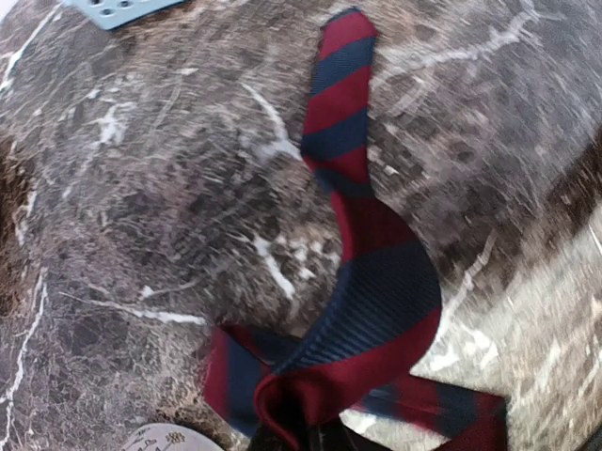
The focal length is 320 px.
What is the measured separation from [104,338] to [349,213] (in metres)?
0.179

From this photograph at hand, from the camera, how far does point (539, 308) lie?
6.75 inches

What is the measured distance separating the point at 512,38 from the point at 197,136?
237 mm

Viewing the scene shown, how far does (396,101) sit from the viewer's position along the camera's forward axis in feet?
0.582

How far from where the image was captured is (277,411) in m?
0.074

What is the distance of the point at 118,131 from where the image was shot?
0.186 m

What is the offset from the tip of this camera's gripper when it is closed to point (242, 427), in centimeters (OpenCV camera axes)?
(-3.4, 7.1, 8.0)

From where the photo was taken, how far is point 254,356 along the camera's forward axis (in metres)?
0.171

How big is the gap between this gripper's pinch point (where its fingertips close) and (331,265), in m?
0.094

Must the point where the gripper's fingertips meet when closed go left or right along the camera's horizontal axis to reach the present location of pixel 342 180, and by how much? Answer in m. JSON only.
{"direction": "right", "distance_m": 0.025}

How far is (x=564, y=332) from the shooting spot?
17.0 cm

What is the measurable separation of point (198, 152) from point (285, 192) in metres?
0.058

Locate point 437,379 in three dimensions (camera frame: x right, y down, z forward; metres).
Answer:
(0.092, 0.097, 0.175)

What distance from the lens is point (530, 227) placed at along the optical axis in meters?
0.172

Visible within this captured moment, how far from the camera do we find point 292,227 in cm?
18.0

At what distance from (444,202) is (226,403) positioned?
179mm

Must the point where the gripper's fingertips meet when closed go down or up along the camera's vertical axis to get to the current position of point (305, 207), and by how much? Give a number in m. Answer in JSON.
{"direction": "up", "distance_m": 0.065}

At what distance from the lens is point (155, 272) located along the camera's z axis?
0.604ft

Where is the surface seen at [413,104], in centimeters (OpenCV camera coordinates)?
(7.3, -7.4, 17.7)

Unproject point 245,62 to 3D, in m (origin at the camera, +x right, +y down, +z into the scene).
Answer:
(-0.030, -0.102, 0.182)

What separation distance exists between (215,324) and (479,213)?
6.79 inches
